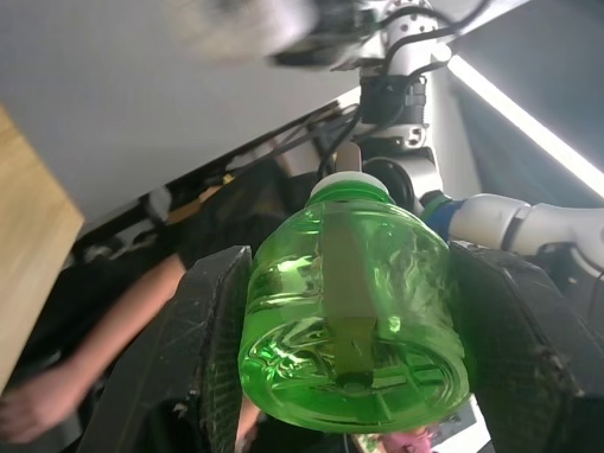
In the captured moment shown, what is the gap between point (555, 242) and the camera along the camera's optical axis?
0.301 meters

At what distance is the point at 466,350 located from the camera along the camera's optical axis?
3.26 inches

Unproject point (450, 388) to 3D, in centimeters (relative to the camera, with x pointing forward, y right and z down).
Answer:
(8.6, 2.7, 3.0)

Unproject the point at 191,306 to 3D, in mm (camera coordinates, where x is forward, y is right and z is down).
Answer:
(74, -17, 13)

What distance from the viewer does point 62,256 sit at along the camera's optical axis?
403 millimetres

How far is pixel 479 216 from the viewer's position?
0.339 metres

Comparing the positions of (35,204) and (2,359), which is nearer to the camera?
(2,359)

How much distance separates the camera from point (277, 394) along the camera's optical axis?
0.300ft

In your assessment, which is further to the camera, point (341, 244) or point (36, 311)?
point (36, 311)

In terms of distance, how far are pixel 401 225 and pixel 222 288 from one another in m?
0.039

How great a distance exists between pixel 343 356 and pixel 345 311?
0.033 ft

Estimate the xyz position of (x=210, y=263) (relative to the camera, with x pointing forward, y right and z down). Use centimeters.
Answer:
(9.0, -1.7, 0.7)

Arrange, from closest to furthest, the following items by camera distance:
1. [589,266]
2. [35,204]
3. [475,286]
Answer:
[475,286] < [589,266] < [35,204]

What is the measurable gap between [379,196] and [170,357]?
6.5 cm

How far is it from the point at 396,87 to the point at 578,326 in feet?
1.042

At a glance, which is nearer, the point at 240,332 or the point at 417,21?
the point at 240,332

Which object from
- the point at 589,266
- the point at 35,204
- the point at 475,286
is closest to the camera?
the point at 475,286

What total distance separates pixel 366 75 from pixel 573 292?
216 mm

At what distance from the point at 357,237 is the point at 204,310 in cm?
3.4

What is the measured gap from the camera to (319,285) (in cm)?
8.4

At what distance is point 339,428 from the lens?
93 mm

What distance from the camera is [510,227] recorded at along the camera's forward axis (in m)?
0.326

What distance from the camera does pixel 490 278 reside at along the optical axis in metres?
0.077
